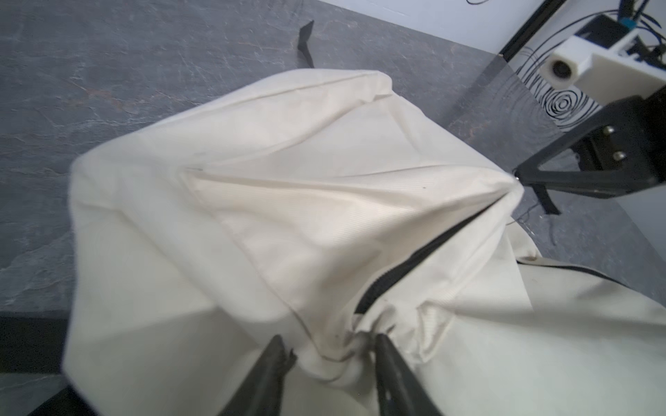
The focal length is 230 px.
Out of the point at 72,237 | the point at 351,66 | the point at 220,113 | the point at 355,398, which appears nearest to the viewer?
the point at 355,398

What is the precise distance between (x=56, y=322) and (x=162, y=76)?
0.724ft

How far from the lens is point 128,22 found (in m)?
0.26

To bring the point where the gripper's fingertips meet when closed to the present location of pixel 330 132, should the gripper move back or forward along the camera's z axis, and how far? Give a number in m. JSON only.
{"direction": "forward", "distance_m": 0.129}

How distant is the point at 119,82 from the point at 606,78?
0.45 metres

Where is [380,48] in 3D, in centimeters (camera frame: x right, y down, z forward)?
(9.3, -28.5, 43.7)

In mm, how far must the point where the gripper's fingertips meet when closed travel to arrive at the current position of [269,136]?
169

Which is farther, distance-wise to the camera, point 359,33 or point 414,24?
point 414,24

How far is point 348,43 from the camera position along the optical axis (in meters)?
0.40

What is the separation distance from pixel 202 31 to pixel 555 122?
0.83 m

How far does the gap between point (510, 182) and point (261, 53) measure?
32.4 cm

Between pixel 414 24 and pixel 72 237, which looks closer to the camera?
pixel 72 237

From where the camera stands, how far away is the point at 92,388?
127mm

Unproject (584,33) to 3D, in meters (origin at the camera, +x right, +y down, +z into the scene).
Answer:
(0.228, -0.149, 0.209)

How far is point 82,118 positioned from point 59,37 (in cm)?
9.9

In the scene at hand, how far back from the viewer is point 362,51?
1.335 ft

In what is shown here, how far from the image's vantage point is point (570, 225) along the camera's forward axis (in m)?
0.38

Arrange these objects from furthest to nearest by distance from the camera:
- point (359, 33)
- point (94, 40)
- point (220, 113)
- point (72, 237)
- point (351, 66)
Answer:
1. point (359, 33)
2. point (351, 66)
3. point (94, 40)
4. point (220, 113)
5. point (72, 237)

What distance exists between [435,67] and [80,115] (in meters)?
0.55

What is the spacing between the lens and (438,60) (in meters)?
0.50

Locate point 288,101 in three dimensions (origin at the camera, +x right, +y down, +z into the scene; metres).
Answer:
(-0.040, -0.096, 0.220)

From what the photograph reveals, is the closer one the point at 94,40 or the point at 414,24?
the point at 94,40

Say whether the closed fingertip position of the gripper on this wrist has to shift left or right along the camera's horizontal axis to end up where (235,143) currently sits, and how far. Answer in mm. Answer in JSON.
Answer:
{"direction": "left", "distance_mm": 84}

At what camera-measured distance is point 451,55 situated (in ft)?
1.75

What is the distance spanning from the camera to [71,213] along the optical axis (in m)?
0.16

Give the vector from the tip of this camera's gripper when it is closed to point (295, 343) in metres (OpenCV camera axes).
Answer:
(-0.019, 0.017, 0.031)

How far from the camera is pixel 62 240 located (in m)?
0.16
